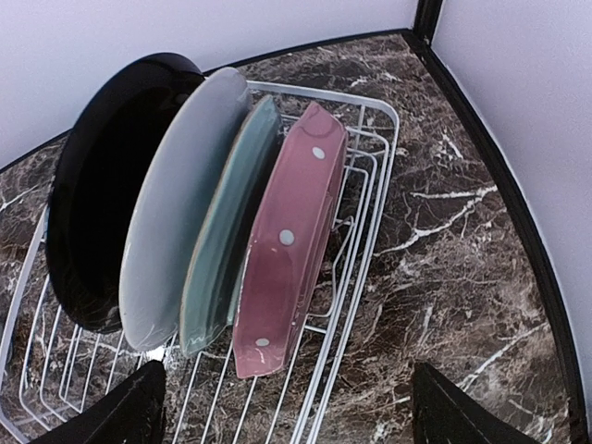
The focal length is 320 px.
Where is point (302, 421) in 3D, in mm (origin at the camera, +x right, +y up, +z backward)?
(14, -195, -271)

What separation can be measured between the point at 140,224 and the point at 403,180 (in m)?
0.30

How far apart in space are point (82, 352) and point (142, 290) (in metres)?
0.29

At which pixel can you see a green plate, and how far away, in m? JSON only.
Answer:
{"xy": [217, 236], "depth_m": 0.143}

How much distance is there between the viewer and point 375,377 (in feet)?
0.91

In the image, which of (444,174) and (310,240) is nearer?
(310,240)

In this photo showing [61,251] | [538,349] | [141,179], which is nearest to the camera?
[61,251]

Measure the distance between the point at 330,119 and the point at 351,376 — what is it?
0.24 metres

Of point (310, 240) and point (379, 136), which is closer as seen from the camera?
point (310, 240)

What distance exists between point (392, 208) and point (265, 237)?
23.9cm

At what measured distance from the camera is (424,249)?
0.32 metres

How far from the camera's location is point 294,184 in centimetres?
14.4

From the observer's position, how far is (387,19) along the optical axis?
44.8cm

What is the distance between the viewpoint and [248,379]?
0.957 feet

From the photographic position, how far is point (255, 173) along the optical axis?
0.16 meters

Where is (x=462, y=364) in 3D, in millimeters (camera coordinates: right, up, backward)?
(180, -146, -269)

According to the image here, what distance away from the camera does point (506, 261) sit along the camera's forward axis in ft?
0.98

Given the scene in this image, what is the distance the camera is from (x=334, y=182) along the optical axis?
0.538 feet

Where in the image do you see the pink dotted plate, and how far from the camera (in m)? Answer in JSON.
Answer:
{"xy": [289, 231], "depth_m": 0.137}
